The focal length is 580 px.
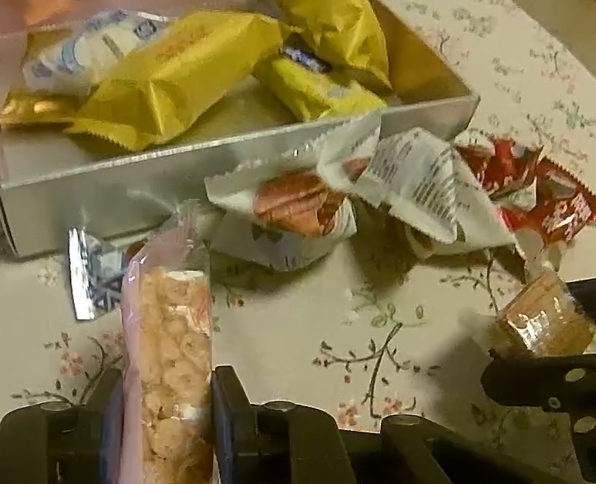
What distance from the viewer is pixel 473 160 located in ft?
0.992

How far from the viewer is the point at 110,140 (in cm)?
26.7

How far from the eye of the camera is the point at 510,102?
1.307 ft

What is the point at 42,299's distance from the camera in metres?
0.232

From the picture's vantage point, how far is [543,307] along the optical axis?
0.692 feet

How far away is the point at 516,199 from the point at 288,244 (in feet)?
0.523

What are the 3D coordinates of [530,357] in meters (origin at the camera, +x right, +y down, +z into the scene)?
(0.089, 0.042, 0.202)

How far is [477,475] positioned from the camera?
0.083 m

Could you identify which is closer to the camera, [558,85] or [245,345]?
[245,345]

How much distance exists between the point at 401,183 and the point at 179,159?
0.097 meters

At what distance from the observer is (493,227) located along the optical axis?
0.879 ft

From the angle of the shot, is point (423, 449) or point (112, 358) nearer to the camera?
point (423, 449)

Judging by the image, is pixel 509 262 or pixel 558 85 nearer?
pixel 509 262

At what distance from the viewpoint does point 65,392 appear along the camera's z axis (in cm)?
20.9

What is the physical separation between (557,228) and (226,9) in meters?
0.272

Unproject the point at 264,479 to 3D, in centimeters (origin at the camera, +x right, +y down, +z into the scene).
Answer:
(-0.5, 4.2, 9.7)

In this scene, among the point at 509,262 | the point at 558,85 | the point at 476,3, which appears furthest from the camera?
the point at 476,3

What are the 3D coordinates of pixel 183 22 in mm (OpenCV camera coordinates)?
(-60, -121, 297)

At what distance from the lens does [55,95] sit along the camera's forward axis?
276 millimetres

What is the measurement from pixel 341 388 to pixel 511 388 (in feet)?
0.234

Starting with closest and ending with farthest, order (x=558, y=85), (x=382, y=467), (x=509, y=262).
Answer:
(x=382, y=467), (x=509, y=262), (x=558, y=85)

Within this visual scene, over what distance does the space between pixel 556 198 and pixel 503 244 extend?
0.178 feet

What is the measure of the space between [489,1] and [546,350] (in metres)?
0.420
